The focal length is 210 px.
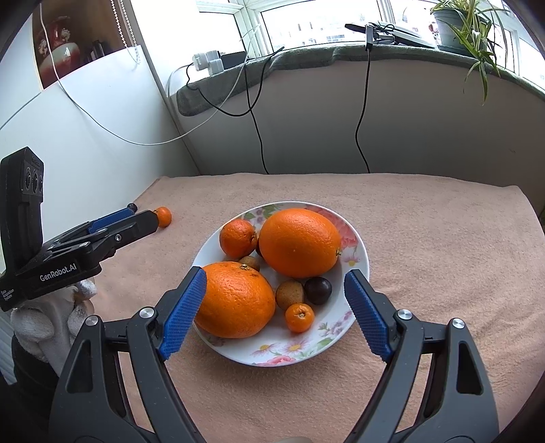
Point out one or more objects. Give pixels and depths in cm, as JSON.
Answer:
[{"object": "dark plum", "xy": [318, 290], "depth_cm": 16.8}, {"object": "tangerine", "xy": [237, 237], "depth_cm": 20.6}, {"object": "white floral plate", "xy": [333, 325], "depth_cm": 14.0}]

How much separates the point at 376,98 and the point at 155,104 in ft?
1.794

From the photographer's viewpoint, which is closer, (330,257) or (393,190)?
(330,257)

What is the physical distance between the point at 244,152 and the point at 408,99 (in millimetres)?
402

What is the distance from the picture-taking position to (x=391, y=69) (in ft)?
0.851

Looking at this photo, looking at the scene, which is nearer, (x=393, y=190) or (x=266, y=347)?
(x=266, y=347)

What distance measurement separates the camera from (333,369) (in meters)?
0.130

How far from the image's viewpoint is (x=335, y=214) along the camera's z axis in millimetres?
212

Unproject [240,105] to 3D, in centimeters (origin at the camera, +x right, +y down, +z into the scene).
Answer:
(-7.4, -24.7, 42.4)

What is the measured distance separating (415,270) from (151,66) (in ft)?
2.340

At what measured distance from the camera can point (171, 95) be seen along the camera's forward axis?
46.9 cm

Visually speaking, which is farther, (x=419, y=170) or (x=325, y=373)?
(x=419, y=170)

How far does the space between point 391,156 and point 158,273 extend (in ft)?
1.553

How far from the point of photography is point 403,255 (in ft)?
0.610

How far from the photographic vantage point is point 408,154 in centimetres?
35.6

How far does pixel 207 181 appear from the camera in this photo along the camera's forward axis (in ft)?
1.329

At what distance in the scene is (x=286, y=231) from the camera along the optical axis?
16.9 cm

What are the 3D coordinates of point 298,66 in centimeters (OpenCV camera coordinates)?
(4.8, -28.1, 32.3)
